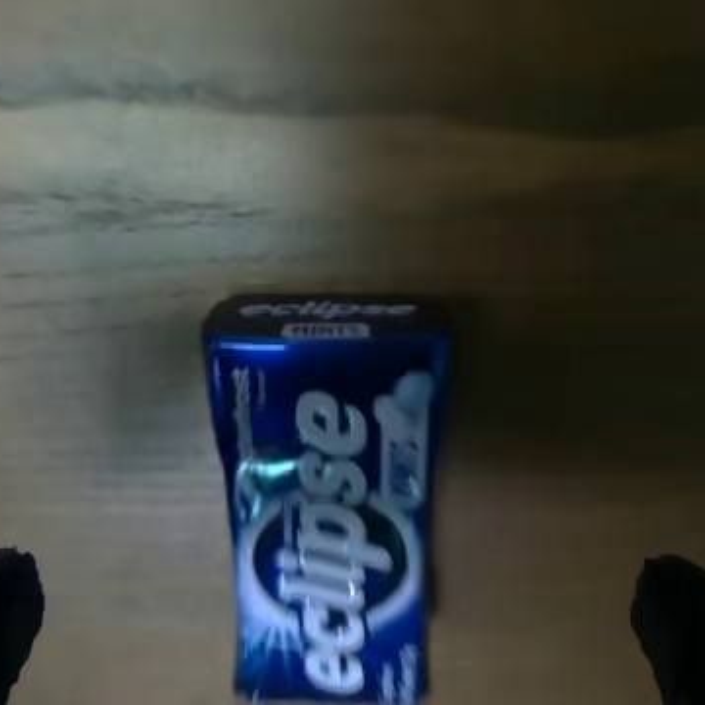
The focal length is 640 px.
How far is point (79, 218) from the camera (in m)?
0.110
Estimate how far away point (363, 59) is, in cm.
10.2
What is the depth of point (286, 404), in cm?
9.9
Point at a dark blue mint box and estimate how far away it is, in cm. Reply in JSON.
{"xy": [328, 363], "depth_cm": 9.6}
